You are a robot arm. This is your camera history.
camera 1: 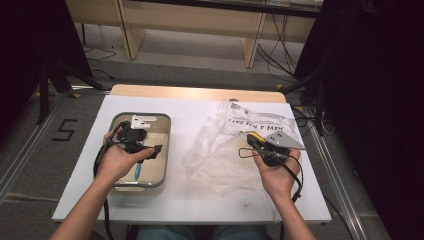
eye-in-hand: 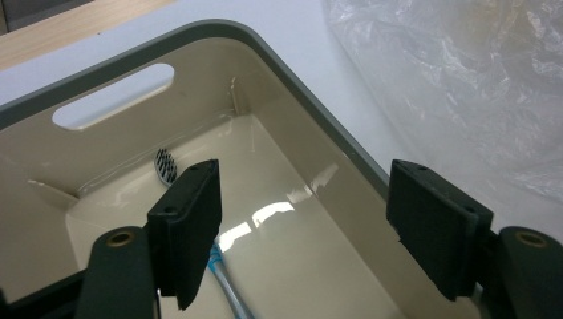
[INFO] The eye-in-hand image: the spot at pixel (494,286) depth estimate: 2.5in.
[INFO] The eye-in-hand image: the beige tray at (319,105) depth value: 6.1in.
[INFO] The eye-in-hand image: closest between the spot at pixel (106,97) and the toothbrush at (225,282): The toothbrush at (225,282).
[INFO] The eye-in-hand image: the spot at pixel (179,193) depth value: 3.0in.
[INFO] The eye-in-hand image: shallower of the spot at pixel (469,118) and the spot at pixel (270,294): The spot at pixel (270,294).
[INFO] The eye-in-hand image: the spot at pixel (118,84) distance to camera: 11.2in.
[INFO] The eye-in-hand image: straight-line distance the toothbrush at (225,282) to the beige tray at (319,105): 5.1in.
